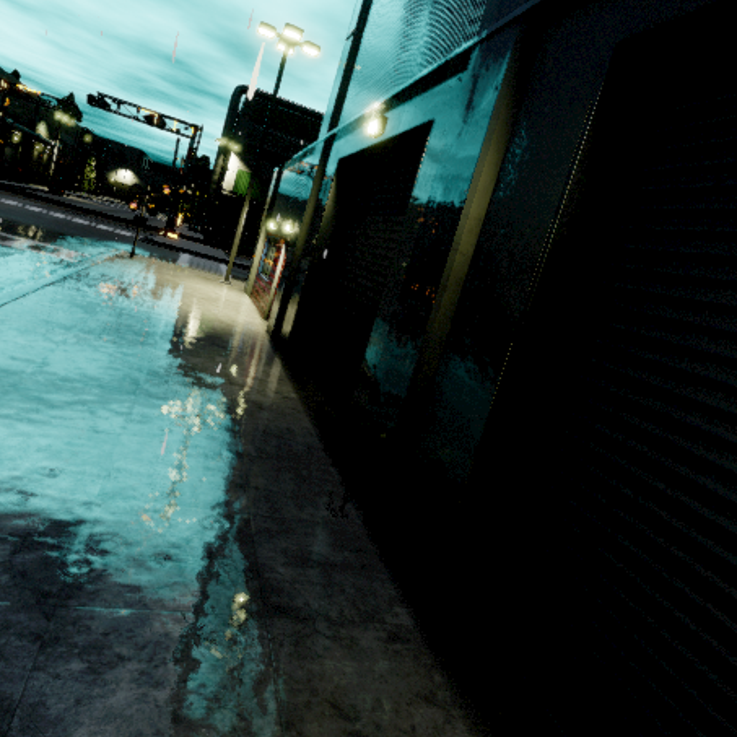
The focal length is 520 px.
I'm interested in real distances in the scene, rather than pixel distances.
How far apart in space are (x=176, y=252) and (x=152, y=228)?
584 inches

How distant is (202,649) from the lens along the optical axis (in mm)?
3157

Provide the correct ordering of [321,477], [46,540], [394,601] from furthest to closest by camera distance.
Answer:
[321,477] > [394,601] > [46,540]

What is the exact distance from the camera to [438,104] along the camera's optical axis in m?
6.32

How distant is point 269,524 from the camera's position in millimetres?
4649

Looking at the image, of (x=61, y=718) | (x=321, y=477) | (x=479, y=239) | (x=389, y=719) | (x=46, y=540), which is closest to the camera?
(x=61, y=718)

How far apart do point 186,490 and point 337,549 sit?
4.76 feet

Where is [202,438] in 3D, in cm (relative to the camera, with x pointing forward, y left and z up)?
(593, 189, -77)

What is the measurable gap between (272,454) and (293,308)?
20.6 ft

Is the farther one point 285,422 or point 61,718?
point 285,422

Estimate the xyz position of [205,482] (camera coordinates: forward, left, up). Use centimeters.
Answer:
(501, 155, -106)

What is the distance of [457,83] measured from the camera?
232 inches

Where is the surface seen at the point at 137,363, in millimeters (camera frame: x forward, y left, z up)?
(7773, 3496, 95)

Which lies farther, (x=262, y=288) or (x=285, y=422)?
(x=262, y=288)

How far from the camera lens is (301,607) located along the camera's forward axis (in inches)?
148

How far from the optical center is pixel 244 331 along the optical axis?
12588 mm

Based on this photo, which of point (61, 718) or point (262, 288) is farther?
point (262, 288)

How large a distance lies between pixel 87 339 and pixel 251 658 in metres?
6.63

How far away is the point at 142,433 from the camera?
18.3ft

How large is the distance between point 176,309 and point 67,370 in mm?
6201

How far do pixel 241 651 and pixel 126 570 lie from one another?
3.23 feet

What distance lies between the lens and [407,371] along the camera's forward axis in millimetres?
5139

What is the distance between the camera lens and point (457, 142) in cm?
510
